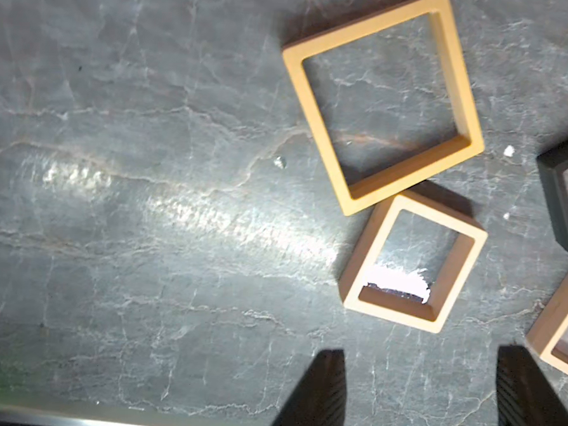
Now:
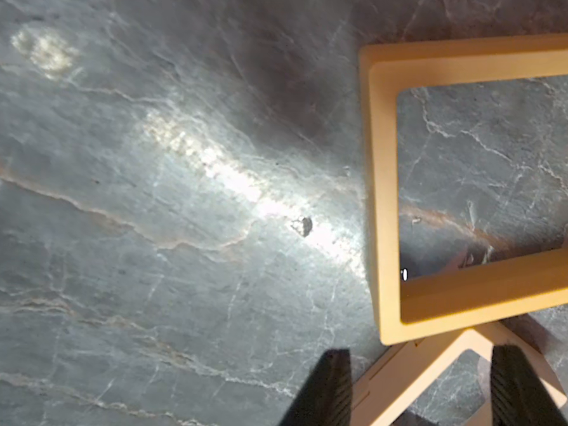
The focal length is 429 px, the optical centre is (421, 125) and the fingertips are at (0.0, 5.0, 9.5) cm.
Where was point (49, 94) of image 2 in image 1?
[124, 120]
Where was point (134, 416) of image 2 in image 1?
[214, 313]
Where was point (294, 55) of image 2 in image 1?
[245, 63]
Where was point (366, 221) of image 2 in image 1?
[316, 149]
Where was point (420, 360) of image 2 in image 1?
[375, 225]
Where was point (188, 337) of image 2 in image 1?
[233, 251]
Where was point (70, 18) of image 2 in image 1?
[126, 77]
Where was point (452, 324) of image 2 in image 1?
[384, 194]
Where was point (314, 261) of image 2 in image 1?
[294, 183]
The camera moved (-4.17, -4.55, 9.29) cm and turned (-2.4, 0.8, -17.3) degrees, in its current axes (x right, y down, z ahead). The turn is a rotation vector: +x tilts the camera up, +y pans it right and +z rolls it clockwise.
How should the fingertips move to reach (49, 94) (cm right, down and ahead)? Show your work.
In image 1: (124, 120)
Lens distortion: small
With the camera's turn undone = (124, 120) rotated by (2.4, -0.8, 17.3) degrees = (131, 12)
Parallax in x = 131 − 49 = 82 px
Pixels from centre = 131 − 421 = -290 px
Depth = (focal length × move right − pixels from centre × move ahead) ÷ parallax = (429 × (-4.17) − (-290) × 9.29) ÷ 82 = (-1788.93 − (-2694.1)) ÷ 82 = 905.17 ÷ 82 = 11.0 cm
Right of the camera = (x − centre x) × depth ÷ focal length = (49 − 421) × 11.0 ÷ 429 = -9.5 cm
Down from the camera = (y − centre y) × depth ÷ focal length = (94 − 125) × 11.0 ÷ 429 = -0.8 cm
From the fingertips = (right, down, depth) − fingertips = (-9.5, -0.8, 11.0) − (0.0, 5.0, 9.5) = (-9.5, -5.8, 1.5) cm
Between the fingers? no
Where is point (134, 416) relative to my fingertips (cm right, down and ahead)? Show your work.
In image 1: (214, 313)
Lens distortion: small
With the camera's turn undone = (214, 313) rotated by (2.4, -0.8, 17.3) degrees = (166, 224)
Parallax in y = 224 − 416 = -192 px
Pixels from centre = 224 − 125 = 99 px
Depth = (focal length × move down − pixels from centre × move ahead) ÷ parallax = (429 × (-4.55) − 99 × 9.29) ÷ (-192) = (-1951.95 − 919.71) ÷ (-192) = -2871.66 ÷ (-192) = 15.0 cm
Right of the camera ≈ -10.1 cm
Down from the camera ≈ 9.6 cm
From the fingertips = (right, down, depth) − fingertips = (-10.1, 9.6, 15.0) − (0.0, 5.0, 9.5) = (-10.1, 4.6, 5.5) cm
Between the fingers? no
